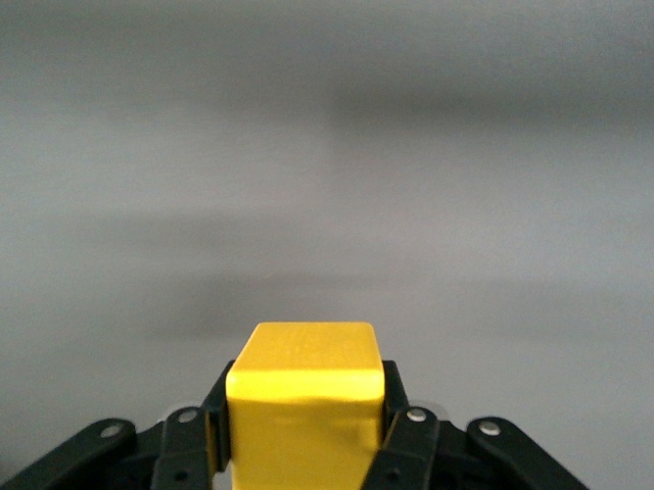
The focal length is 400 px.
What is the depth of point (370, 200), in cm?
33.8
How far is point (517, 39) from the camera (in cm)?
30.6
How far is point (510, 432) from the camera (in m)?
0.10
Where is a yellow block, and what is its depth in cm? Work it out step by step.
Position in the image: (305, 382)
Opposite edges: (228, 406), (381, 406)
Size in the image = 381 - 228 = 153 px
Real size ≈ 4.6 cm
Depth = focal length × real size / size in the image = 400 × 4.6 / 153 = 12.0 cm
